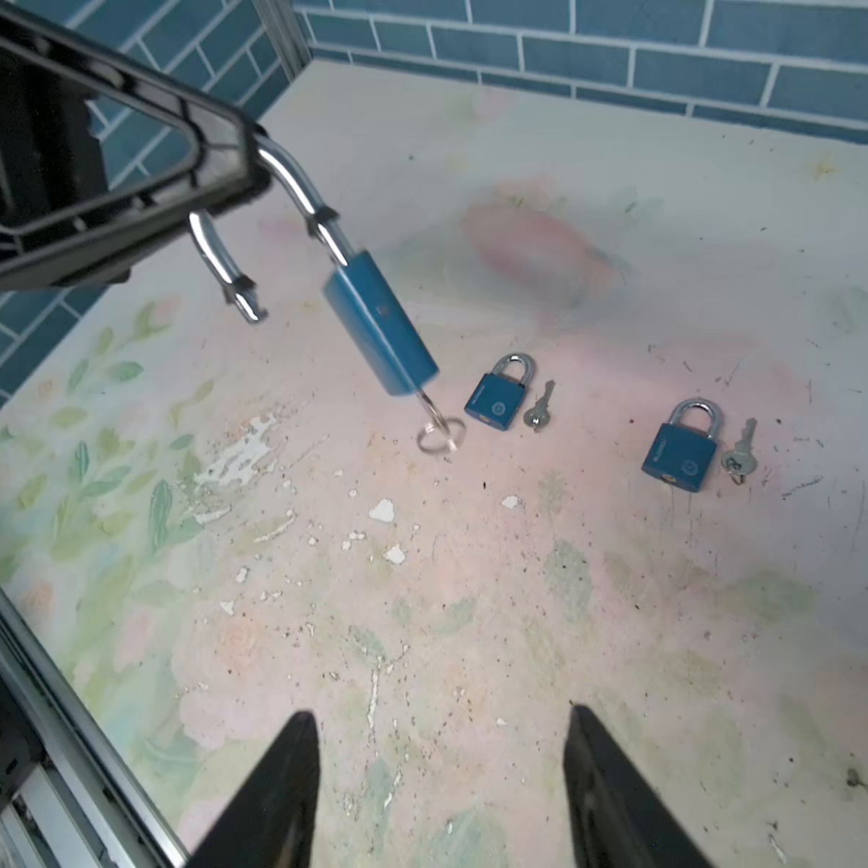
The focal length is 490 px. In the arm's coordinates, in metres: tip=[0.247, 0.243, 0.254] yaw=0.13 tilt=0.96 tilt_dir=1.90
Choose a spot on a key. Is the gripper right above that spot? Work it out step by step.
Key: at (534, 417)
Spot straight below the gripper: (532, 724)
Error right in the image ~ 0.022 m
Error up in the image ~ 0.201 m
Image right, in the arm's axes = (cos(yaw), sin(yaw)) = (cos(0.13), sin(0.13)) = (0.992, 0.130)
Image up, in the arm's axes = (-sin(yaw), cos(yaw)) = (-0.130, 0.992)
Move = error right * image right + error up * image up = 0.022 * (0.992, 0.130) + 0.201 * (-0.130, 0.992) = (-0.004, 0.202) m
Target = tip + move = (0.247, 0.243) + (-0.004, 0.202) = (0.243, 0.445) m
Distance to move = sqrt((-0.004)**2 + 0.202**2) = 0.202 m
Lined up (within 0.02 m)? 0.202 >= 0.02, so no
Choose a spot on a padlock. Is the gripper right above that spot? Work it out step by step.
Padlock: at (684, 450)
Spot straight below the gripper: (532, 724)
Error right in the image ~ 0.119 m
Error up in the image ~ 0.156 m
Image right, in the arm's axes = (cos(yaw), sin(yaw)) = (cos(0.13), sin(0.13)) = (0.992, 0.130)
Image up, in the arm's axes = (-sin(yaw), cos(yaw)) = (-0.130, 0.992)
Move = error right * image right + error up * image up = 0.119 * (0.992, 0.130) + 0.156 * (-0.130, 0.992) = (0.098, 0.170) m
Target = tip + move = (0.247, 0.243) + (0.098, 0.170) = (0.345, 0.413) m
Distance to move = sqrt(0.098**2 + 0.170**2) = 0.196 m
Lined up (within 0.02 m)? 0.196 >= 0.02, so no
